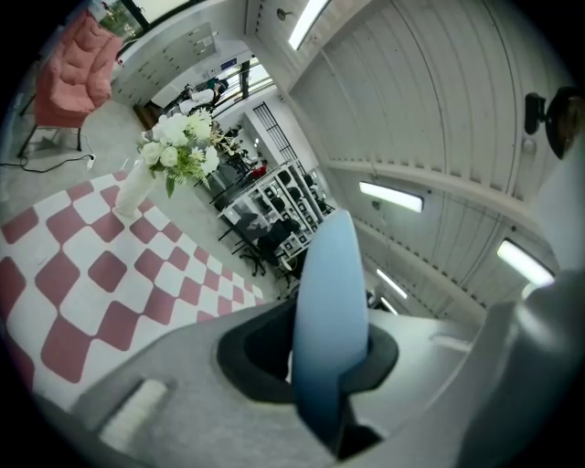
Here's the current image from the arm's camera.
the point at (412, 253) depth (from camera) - 8.3 feet
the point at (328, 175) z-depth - 11.0 feet
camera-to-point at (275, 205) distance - 9.3 feet
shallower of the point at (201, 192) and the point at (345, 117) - the point at (345, 117)
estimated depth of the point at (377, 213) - 9.6 feet
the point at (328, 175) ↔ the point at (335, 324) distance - 12.1 feet
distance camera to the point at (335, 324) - 0.2 feet
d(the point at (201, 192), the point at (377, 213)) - 12.3 feet
